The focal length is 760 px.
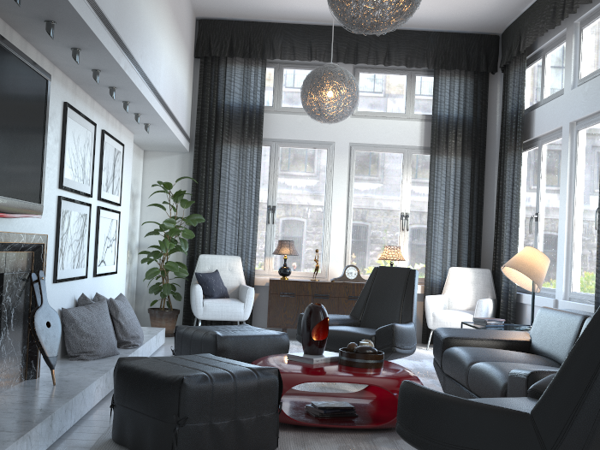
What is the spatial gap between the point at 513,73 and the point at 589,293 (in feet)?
8.69

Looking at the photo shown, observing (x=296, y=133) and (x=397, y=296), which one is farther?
(x=296, y=133)

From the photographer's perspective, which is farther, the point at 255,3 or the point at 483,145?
the point at 483,145

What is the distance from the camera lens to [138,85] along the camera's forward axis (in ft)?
15.8

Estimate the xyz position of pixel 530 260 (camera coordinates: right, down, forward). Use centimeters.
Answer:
(164, 25, 547)

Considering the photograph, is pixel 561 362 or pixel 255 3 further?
pixel 255 3

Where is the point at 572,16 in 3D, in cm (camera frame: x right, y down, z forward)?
(229, -175, 645)

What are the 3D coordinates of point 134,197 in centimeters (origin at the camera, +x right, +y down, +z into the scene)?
(-168, -28, 765)

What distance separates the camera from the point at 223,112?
7.97 m

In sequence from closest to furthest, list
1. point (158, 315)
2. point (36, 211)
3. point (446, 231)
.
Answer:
point (36, 211) → point (158, 315) → point (446, 231)

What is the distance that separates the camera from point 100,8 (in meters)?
3.68

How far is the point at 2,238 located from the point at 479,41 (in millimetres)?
6019

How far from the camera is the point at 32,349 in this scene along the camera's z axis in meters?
3.95

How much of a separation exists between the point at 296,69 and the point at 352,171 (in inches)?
48.9

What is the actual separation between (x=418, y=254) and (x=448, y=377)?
345cm

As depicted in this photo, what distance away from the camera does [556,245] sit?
6.68 meters

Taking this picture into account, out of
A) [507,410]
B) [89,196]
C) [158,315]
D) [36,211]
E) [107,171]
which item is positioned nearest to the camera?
[507,410]

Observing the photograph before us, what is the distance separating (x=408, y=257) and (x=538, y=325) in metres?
3.29

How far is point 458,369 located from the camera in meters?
4.42

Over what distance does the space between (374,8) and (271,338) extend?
7.10ft

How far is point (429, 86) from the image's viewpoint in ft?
26.9

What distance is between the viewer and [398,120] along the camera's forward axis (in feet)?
26.7

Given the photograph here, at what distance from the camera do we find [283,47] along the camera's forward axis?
26.0ft
